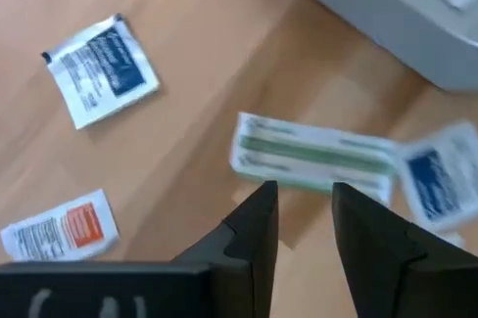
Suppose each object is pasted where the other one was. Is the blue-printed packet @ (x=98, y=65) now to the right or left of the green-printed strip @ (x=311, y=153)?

right

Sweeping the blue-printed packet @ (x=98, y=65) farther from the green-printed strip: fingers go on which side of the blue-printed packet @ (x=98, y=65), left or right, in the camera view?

right

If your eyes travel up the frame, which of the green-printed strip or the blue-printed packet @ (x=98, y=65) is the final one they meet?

the blue-printed packet

